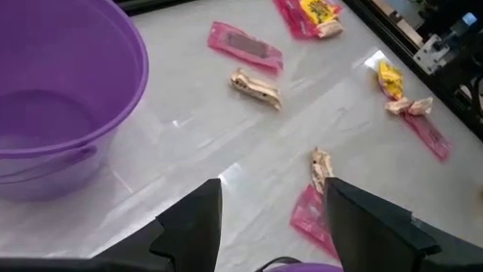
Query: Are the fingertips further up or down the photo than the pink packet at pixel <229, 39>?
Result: down
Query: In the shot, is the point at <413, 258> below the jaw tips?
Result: yes
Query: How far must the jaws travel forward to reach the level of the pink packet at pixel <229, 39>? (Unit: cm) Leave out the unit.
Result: 36
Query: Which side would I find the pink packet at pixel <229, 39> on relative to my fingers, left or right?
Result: left
